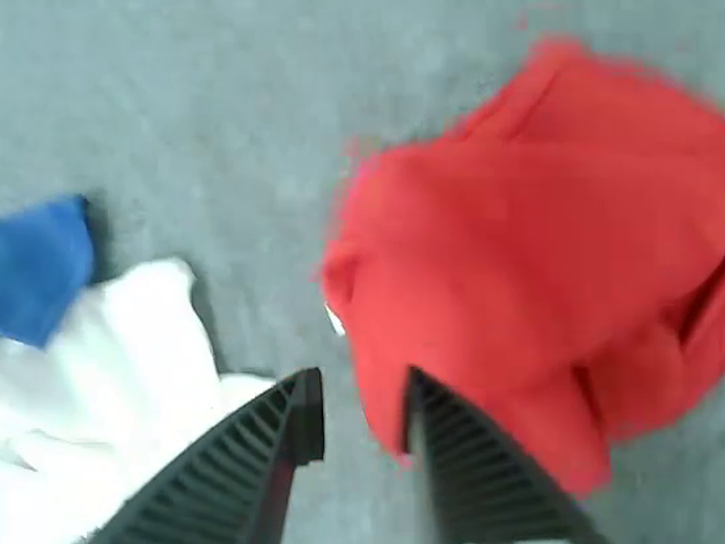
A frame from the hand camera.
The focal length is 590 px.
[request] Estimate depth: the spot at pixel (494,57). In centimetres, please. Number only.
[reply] 30.8
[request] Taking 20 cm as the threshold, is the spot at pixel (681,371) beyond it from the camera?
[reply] yes
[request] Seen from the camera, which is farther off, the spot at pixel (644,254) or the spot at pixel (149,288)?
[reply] spot at pixel (149,288)
